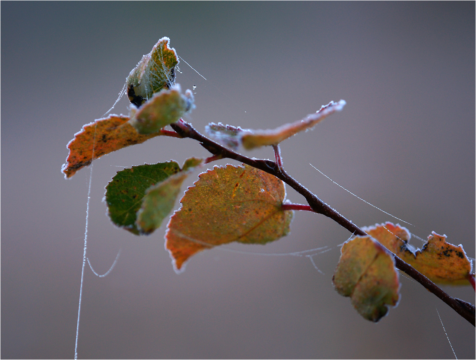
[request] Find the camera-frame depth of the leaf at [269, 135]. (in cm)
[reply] That's 7.1 cm.
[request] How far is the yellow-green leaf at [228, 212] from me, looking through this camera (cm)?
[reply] Its depth is about 10.2 cm.
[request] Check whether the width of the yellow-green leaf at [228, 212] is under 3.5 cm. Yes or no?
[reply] Yes
